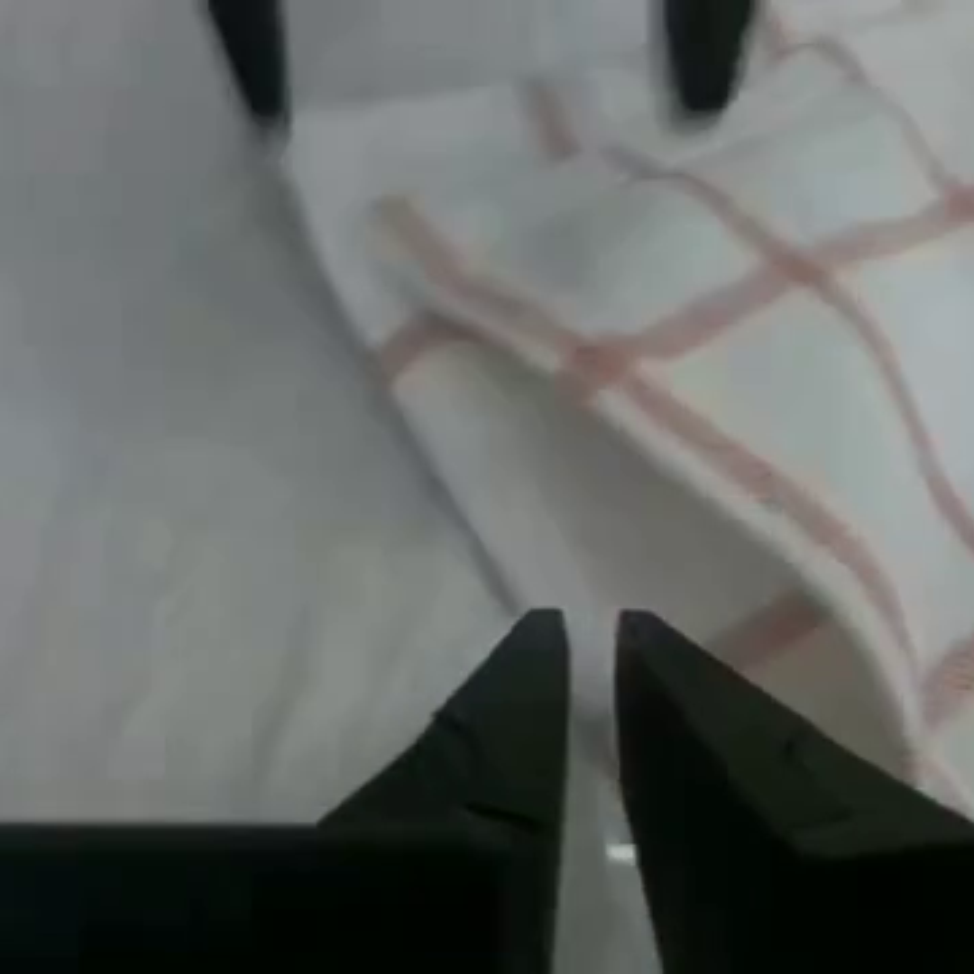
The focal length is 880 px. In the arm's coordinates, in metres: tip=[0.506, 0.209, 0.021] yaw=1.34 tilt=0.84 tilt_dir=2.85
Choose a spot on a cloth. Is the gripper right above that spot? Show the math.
Cloth: at (880, 366)
Spot straight below the gripper: (578, 676)
Gap right in the image ≈ 0.053 m
Gap up in the image ≈ 0.054 m
Image right, in the arm's axes = (cos(yaw), sin(yaw)) = (cos(1.34), sin(1.34)) = (0.229, 0.973)
Image up, in the arm's axes = (-sin(yaw), cos(yaw)) = (-0.973, 0.229)
Move = gap right × image right + gap up × image up = 0.053 × (0.229, 0.973) + 0.054 × (-0.973, 0.229) = (-0.040, 0.064) m
Goal = tip + move = (0.506, 0.209) + (-0.040, 0.064) = (0.466, 0.273) m
Distance to move = √((-0.040)² + 0.064²) = 0.075 m
Lined up (within 0.02 m)? 0.075 ≥ 0.02, so no
